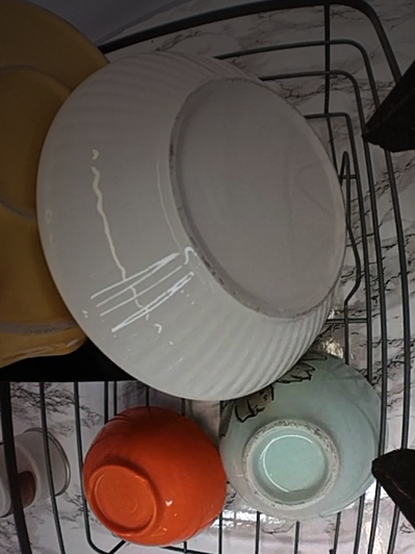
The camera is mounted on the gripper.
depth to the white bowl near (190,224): 12.6cm.
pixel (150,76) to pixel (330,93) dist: 20.6cm.
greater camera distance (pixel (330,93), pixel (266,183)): Pixel (330,93).
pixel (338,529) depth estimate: 21.9cm.
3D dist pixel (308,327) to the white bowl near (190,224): 7.9cm.
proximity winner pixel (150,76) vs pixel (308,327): Pixel (150,76).
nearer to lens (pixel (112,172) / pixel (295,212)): Pixel (112,172).
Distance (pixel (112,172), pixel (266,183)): 6.5cm.
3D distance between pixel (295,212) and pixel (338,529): 24.3cm.
